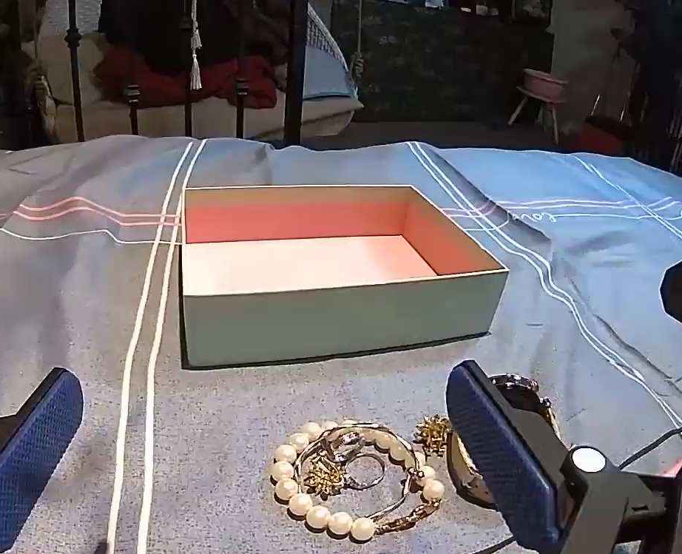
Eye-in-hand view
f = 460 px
The front-to-back separation from pixel (118, 351) back to pixel (350, 191) is 14.4 centimetres.
In camera coordinates, pixel (48, 152) has a depth of 44.8 centimetres.
Out of pixel (454, 106) and pixel (66, 91), closest to the camera is pixel (66, 91).
The distance from the camera to pixel (544, 356) comes out to 27.1 centimetres.
The direct distance between pixel (48, 152) and pixel (118, 351) works out to 36.6 centimetres.
